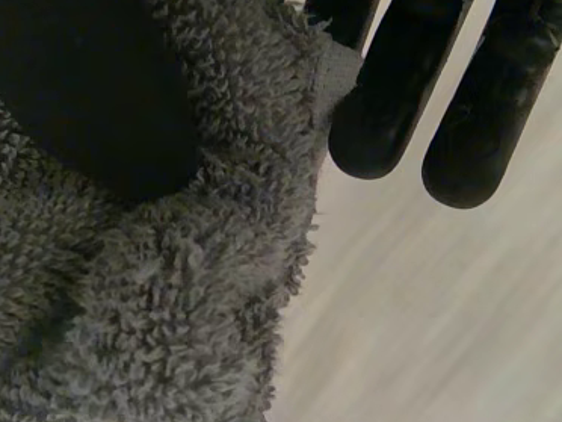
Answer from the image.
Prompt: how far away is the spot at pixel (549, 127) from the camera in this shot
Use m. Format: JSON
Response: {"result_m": 0.518}

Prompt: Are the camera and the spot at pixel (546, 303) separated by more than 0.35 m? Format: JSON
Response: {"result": true}

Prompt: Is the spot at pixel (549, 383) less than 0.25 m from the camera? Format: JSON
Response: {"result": false}

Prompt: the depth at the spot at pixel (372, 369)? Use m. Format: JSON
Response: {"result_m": 0.548}

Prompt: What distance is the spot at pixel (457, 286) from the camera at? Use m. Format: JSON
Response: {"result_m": 0.529}

